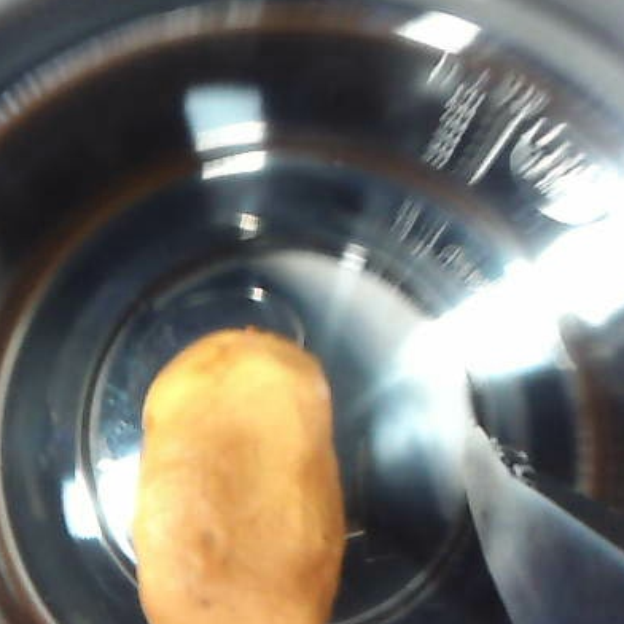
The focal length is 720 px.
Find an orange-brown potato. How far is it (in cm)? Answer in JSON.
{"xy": [239, 513], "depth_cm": 15.0}
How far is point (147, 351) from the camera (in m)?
0.237
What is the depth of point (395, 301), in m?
0.231
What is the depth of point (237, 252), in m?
0.239
